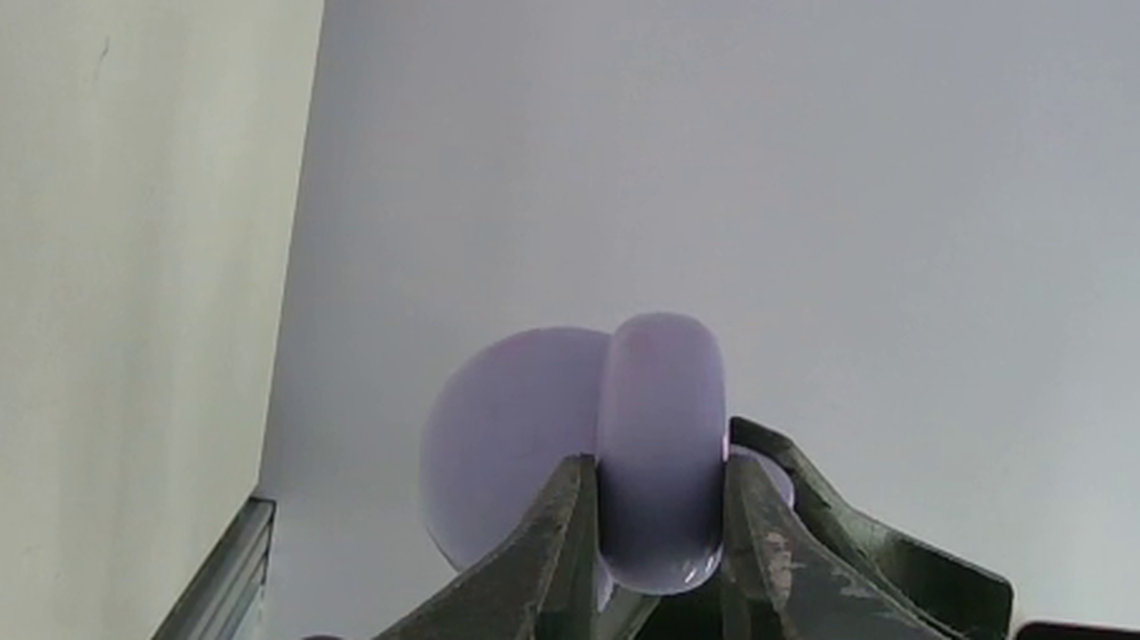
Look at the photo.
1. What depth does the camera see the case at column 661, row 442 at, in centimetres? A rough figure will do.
14 cm
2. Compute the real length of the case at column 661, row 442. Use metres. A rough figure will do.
0.04 m
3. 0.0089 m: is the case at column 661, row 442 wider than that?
yes
